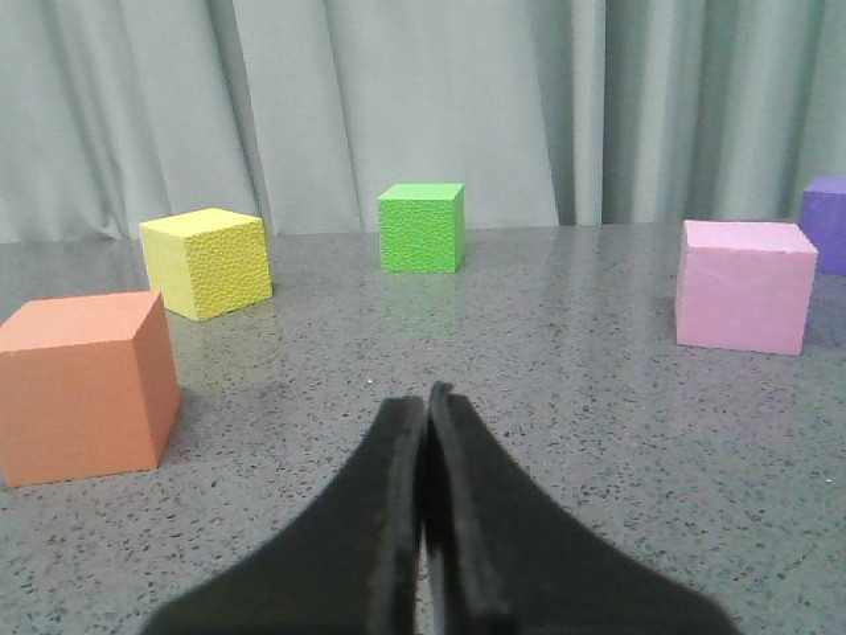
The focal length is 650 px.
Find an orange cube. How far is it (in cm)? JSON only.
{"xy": [83, 384], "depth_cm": 26.3}
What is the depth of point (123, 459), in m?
0.278
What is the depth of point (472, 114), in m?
0.613
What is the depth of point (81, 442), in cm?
27.2
